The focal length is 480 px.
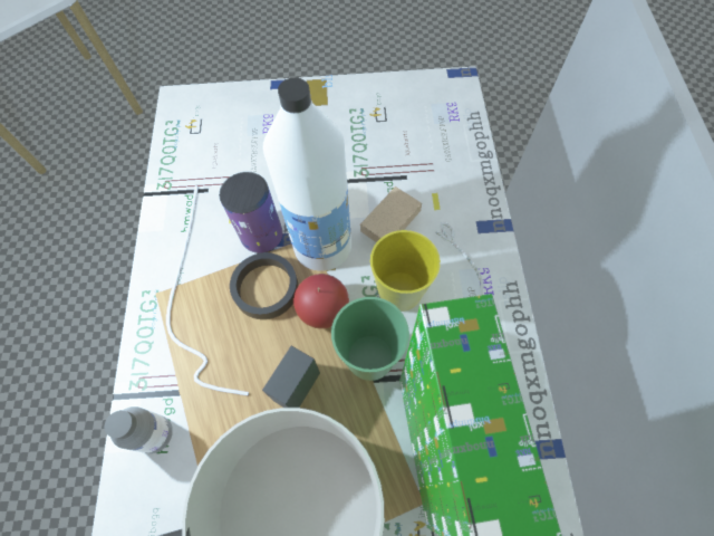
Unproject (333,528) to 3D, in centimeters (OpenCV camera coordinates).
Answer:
(-2.8, 30.7, 56.6)

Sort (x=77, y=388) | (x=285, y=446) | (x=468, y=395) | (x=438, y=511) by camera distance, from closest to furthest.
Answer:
(x=468, y=395) → (x=438, y=511) → (x=285, y=446) → (x=77, y=388)

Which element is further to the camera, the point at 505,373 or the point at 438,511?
the point at 438,511

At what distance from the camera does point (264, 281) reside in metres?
0.708

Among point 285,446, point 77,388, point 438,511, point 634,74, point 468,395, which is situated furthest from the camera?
point 77,388

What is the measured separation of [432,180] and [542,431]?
1.325 ft

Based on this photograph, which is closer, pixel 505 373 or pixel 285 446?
pixel 505 373

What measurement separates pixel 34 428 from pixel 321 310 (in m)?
1.105

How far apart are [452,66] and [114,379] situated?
154.6cm

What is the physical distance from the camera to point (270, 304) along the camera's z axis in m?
0.693

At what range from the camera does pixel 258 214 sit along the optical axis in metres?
0.635

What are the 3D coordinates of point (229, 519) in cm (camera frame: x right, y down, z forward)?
(-15.2, 30.0, 57.3)

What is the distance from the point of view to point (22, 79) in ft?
5.963

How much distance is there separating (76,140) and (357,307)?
1558 mm

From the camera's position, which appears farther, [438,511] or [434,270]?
[434,270]

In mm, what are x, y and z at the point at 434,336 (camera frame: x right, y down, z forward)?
(60, 53, 369)

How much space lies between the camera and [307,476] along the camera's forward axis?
1.939 ft

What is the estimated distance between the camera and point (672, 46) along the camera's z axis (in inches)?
71.29

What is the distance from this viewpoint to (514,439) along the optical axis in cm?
33.6

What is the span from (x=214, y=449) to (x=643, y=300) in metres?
0.619

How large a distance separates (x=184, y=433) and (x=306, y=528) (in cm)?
19.5

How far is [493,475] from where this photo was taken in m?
0.327

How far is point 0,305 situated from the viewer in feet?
4.679
